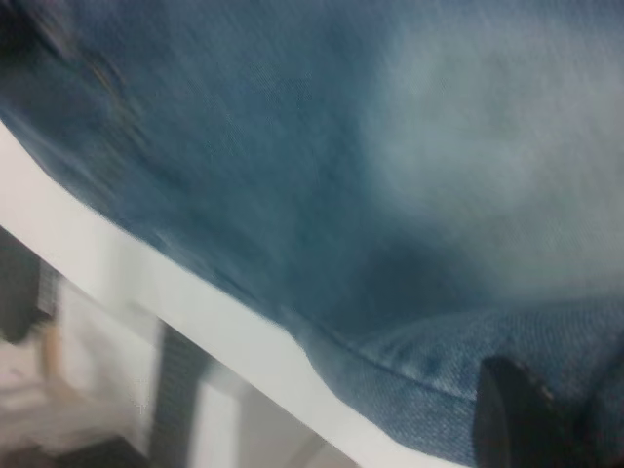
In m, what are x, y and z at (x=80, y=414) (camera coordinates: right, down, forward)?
(-0.496, 0.385, 1.312)

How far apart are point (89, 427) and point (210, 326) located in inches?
40.57

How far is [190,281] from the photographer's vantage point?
389 millimetres

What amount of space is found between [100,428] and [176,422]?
33.1 cm

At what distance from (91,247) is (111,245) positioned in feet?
0.126

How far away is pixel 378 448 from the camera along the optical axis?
0.285 meters

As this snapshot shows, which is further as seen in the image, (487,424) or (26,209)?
(26,209)

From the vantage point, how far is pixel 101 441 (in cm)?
121.7

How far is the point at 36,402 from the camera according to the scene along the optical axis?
138.7 cm

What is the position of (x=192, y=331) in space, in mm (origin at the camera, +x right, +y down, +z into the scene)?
(-76, 61, 395)

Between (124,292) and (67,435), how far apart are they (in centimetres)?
93.2

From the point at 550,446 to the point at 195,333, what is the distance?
1.057ft

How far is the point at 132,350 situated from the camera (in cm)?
121.2

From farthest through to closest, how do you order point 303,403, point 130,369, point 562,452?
point 130,369
point 303,403
point 562,452

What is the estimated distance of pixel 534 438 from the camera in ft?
0.303

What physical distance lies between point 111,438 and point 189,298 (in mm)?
962

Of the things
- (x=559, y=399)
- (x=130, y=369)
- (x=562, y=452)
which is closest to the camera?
(x=562, y=452)

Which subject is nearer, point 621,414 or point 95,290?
point 621,414

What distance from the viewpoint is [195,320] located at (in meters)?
0.391

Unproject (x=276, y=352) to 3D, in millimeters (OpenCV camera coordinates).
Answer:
(-17, 63, 331)

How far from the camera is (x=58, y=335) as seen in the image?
1506mm

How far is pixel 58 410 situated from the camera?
52.73 inches

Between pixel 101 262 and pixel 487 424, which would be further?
pixel 101 262
